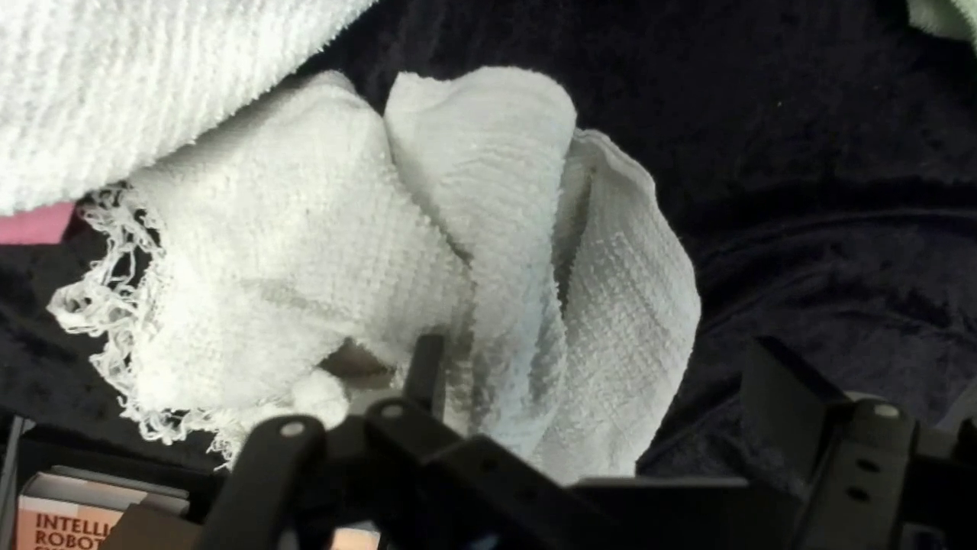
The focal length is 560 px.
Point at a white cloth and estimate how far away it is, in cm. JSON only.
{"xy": [453, 218], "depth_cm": 16.7}
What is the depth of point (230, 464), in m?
0.26
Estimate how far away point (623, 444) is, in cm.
22.4
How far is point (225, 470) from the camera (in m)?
0.28
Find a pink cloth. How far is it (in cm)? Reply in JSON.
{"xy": [28, 228], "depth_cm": 22.6}
